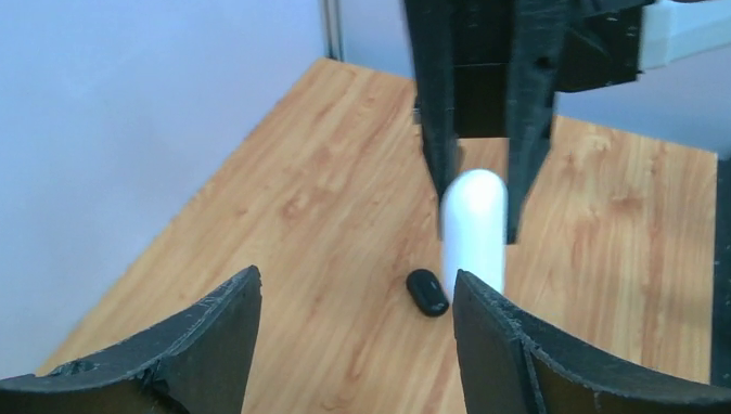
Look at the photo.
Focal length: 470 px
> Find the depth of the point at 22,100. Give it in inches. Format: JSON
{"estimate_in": 17.5}
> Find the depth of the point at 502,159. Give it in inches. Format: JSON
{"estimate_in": 29.3}
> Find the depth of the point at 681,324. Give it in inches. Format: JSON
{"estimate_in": 21.7}
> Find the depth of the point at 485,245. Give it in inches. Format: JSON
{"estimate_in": 8.2}
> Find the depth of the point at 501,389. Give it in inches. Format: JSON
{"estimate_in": 3.8}
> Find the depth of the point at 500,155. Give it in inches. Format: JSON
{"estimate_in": 29.5}
